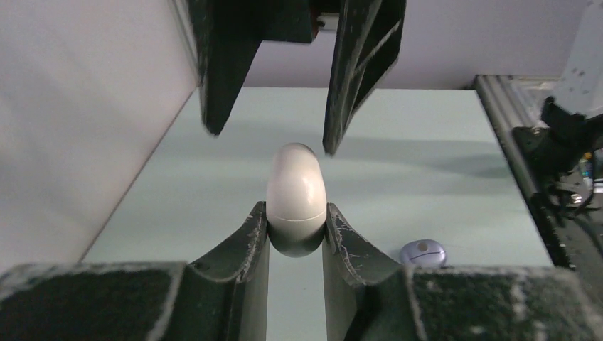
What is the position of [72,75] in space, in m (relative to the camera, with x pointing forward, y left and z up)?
(0.463, 0.353, 0.146)

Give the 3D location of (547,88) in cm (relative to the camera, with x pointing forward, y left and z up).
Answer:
(71.1, -57.3, 19.3)

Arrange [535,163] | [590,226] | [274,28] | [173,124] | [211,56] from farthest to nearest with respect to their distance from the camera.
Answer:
[173,124] > [535,163] > [590,226] > [274,28] > [211,56]

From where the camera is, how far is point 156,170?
611 millimetres

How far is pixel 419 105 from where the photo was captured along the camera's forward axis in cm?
70.1

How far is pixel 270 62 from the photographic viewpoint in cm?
80.9

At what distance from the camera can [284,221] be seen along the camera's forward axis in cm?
11.3

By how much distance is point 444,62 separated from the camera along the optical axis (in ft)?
2.471

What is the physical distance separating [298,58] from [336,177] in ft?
1.266

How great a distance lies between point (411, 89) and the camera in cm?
81.5

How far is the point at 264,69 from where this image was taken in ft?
2.713

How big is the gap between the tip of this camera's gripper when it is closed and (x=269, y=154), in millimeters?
478

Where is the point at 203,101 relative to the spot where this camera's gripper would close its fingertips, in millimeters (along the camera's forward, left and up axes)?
(9, 50, 55)

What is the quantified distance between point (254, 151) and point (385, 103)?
1.070ft

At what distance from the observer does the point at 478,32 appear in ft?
2.280

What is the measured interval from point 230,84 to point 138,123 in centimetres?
52.4

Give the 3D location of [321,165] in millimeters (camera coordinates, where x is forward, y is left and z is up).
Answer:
(592, -35, 11)

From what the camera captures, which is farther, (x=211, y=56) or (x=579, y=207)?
(x=579, y=207)

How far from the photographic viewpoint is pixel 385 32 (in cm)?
15.5

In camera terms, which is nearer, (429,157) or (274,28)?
(274,28)

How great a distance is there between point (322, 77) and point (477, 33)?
0.377 meters

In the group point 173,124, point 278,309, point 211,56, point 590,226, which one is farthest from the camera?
point 173,124

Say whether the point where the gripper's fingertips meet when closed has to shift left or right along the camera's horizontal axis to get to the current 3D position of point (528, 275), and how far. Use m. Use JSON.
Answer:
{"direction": "right", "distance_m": 0.026}

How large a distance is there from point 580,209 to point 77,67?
81.5cm

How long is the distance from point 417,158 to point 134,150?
21.76 inches

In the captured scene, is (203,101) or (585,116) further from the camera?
(585,116)

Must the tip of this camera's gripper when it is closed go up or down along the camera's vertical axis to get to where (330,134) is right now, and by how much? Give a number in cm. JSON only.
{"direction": "up", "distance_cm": 3.6}
